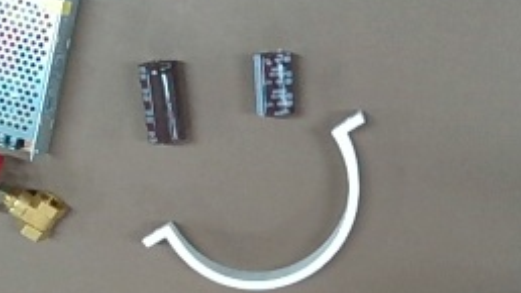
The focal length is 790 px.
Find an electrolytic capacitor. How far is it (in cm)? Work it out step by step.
Location: (160, 75)
Edges: (160, 61), (165, 143)
Span in the image = √((165 − 160)² + (143 − 61)²) = 82 px
Actual span ≈ 6.2 cm
Distance = focal length × actual span ÷ span in the image = 790 × 6.2 ÷ 82 = 59.7 cm
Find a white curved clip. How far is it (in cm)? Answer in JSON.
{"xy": [223, 275], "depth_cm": 62.3}
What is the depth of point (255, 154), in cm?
62.2
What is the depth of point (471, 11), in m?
0.589
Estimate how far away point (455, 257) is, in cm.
63.2
